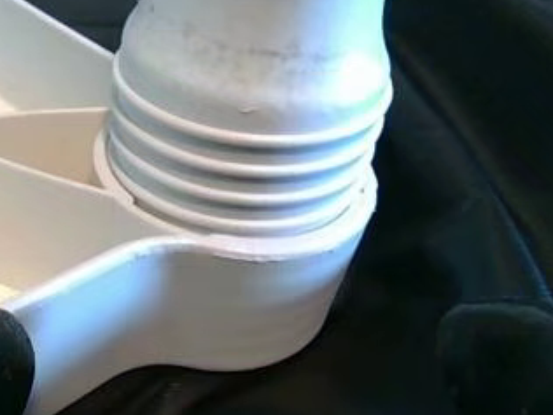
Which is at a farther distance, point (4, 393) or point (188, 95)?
point (188, 95)

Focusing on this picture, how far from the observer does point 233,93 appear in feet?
0.366

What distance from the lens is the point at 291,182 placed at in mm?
118

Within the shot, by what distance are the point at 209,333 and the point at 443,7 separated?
0.570ft

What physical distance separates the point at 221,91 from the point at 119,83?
2.1 centimetres

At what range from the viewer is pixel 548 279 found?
0.162 m

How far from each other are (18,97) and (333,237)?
11.9cm

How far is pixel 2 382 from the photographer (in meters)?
0.081

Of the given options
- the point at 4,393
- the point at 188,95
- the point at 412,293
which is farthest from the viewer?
the point at 412,293

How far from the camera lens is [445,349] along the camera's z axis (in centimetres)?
10.0

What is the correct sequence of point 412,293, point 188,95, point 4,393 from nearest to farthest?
point 4,393 → point 188,95 → point 412,293

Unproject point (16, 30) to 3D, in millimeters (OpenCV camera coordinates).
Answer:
(-74, -50, 196)

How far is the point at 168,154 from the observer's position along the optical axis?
0.383 feet

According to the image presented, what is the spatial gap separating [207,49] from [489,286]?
8.2cm

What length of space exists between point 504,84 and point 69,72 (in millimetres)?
129

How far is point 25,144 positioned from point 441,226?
0.098 metres

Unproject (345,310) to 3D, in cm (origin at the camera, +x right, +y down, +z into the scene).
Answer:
(1.5, 2.3, 15.6)

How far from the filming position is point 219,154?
11.5 cm

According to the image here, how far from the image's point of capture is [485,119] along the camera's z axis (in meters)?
0.214

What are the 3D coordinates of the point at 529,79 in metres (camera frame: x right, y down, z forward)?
(0.074, -0.037, 0.224)

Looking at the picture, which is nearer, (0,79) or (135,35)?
(135,35)

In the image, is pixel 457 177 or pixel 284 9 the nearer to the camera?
pixel 284 9

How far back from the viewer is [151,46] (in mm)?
115
